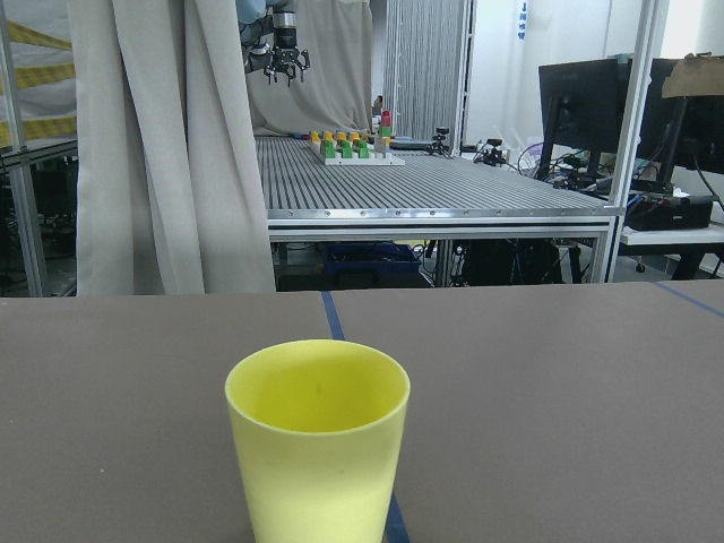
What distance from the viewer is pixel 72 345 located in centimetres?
43.8

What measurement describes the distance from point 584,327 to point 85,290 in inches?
34.70

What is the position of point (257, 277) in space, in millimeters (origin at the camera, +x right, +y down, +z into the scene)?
(-214, 7, 1071)

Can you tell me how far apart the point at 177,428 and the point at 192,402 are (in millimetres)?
30

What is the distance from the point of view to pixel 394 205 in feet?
3.934

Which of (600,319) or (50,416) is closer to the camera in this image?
(50,416)

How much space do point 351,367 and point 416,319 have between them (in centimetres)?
26.6

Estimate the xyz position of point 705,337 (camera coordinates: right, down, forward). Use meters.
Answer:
(0.321, 0.059, 0.492)

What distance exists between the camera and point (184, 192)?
98.8 centimetres

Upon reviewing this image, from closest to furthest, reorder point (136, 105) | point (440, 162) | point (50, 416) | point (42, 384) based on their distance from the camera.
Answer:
point (50, 416)
point (42, 384)
point (136, 105)
point (440, 162)

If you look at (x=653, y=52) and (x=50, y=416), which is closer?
(x=50, y=416)

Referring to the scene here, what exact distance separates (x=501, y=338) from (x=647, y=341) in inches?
5.31

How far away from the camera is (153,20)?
0.917 m

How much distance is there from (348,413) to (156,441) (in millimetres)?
137

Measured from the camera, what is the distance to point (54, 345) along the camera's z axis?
0.437m

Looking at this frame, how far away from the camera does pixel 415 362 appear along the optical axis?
1.404ft

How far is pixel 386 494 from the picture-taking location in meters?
0.222

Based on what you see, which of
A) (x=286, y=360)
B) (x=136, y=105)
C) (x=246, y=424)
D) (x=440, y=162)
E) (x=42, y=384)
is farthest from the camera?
(x=440, y=162)

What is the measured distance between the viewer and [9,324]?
1.554 ft

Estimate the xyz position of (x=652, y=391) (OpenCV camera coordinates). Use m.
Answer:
(0.218, 0.088, 0.395)

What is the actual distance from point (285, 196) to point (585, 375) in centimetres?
96.9

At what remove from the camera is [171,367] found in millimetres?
407

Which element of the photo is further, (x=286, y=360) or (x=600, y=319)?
(x=600, y=319)
